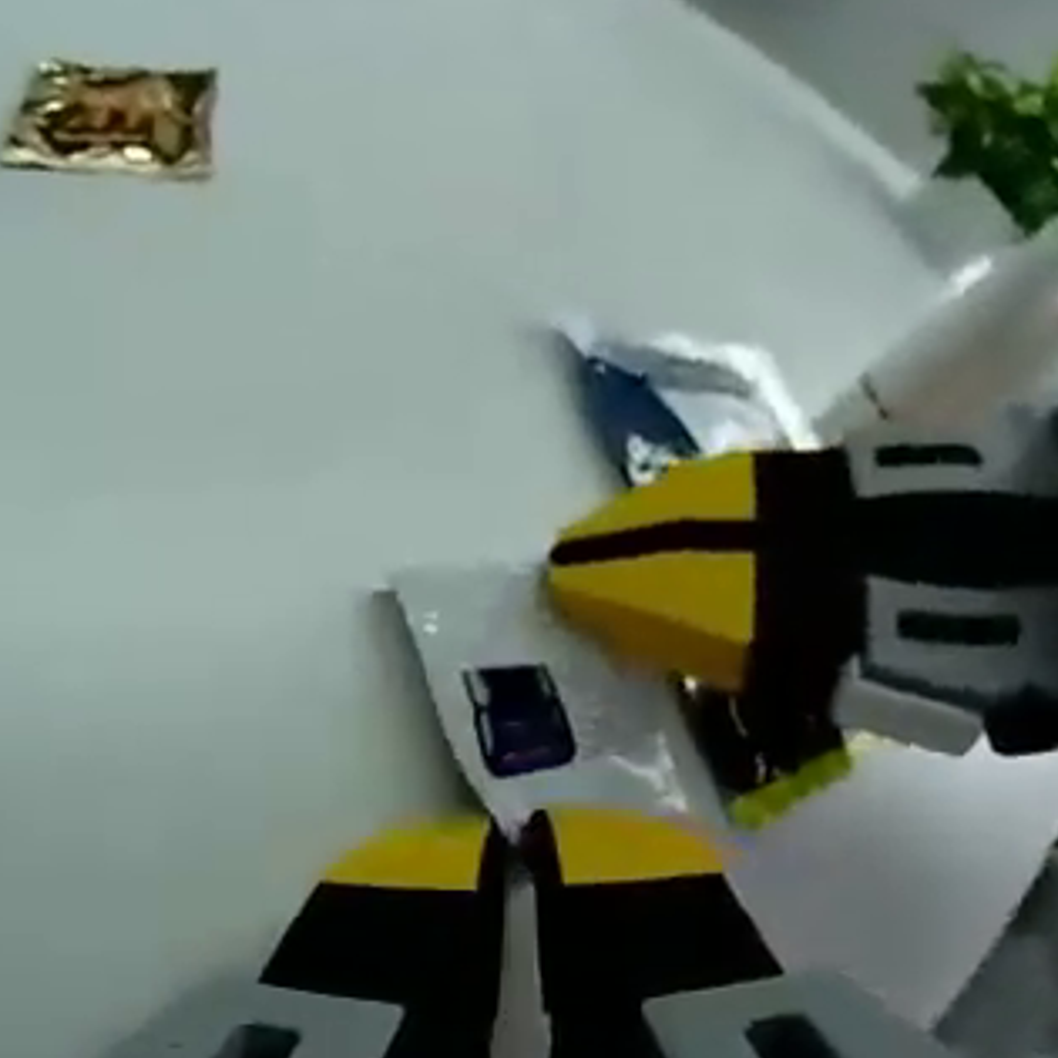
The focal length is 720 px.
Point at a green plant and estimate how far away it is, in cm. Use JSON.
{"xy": [1016, 139], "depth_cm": 64.3}
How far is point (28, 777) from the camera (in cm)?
9.1
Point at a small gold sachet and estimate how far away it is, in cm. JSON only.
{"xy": [112, 122], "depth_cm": 16.9}
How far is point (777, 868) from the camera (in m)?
0.156
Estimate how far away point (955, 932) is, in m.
0.176
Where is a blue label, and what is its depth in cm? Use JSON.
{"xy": [518, 717], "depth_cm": 13.9}
